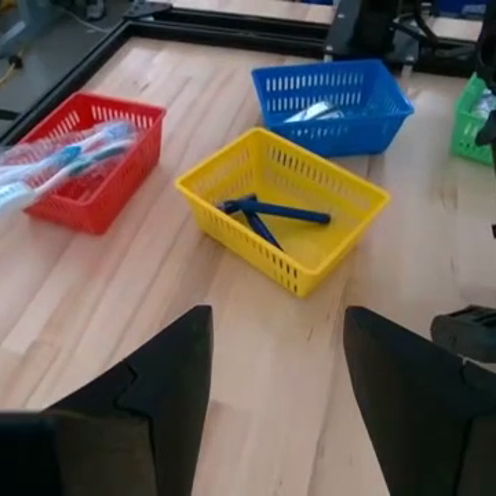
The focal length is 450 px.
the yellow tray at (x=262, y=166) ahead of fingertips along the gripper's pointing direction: 35.7 centimeters
